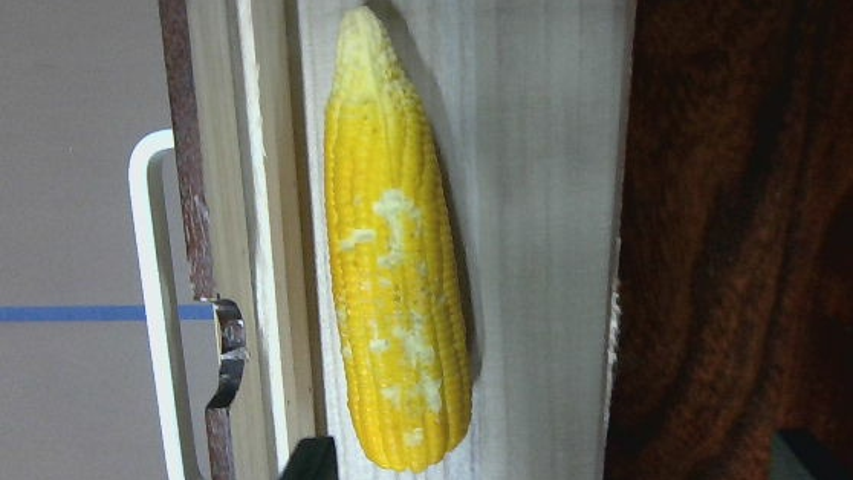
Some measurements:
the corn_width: 5cm
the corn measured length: 17cm
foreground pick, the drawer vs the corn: the corn
